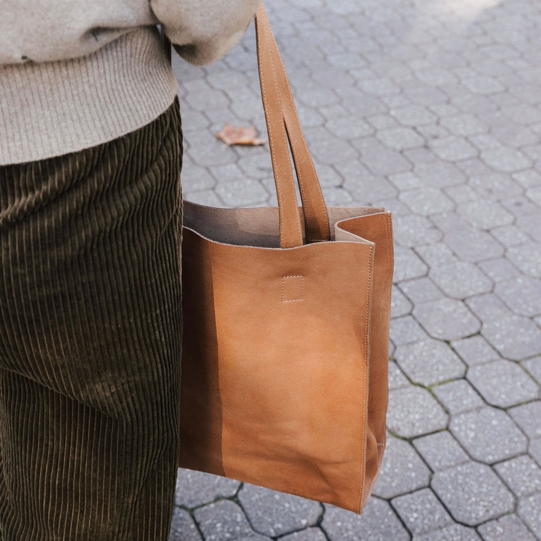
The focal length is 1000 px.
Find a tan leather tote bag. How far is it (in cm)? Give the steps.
Location: (284, 329)
Opposite edges: (262, 7), (292, 492)
Apparent size = √((292 - 262)² + (492 - 7)²) = 486 px
Real size ≈ 63.9 cm
Distance from the camera = focal length × real size / apparent size = 1000 × 63.9 / 486 = 131.5 cm
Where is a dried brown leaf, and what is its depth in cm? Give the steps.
Location: (239, 135)
Opposite edges: (217, 133), (264, 141)
Apparent size = √((264 - 217)² + (141 - 133)²) = 48 px
Real size ≈ 13.3 cm
Distance from the camera = focal length × real size / apparent size = 1000 × 13.3 / 48 = 277.1 cm
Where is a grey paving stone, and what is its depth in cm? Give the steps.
Location: (472, 493)
Opposite edges: (432, 478), (512, 507)
Apparent size = √((512 - 432)² + (507 - 478)²) = 85 px
Real size ≈ 14.8 cm
Distance from the camera = focal length × real size / apparent size = 1000 × 14.8 / 85 = 174.1 cm
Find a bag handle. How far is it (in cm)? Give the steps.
Location: (280, 145)
Opposite edges: (261, 4), (311, 240)
Apparent size = √((311 - 261)² + (240 - 4)²) = 241 px
Real size ≈ 30.3 cm
Distance from the camera = focal length × real size / apparent size = 1000 × 30.3 / 241 = 125.7 cm
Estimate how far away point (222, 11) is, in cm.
105.9
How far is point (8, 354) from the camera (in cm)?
111.8
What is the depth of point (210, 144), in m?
2.72
